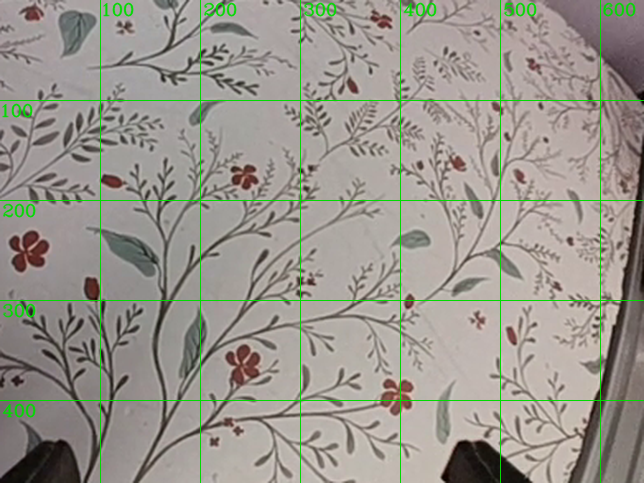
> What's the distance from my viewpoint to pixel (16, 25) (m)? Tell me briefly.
Somewhere near 0.231 m.
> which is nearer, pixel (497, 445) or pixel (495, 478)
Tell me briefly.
pixel (495, 478)
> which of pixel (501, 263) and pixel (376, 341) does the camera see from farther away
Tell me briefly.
Farther: pixel (501, 263)
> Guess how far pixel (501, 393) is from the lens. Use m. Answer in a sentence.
I'd say 0.277 m.
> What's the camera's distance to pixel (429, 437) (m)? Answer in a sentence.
It's roughly 0.246 m from the lens.
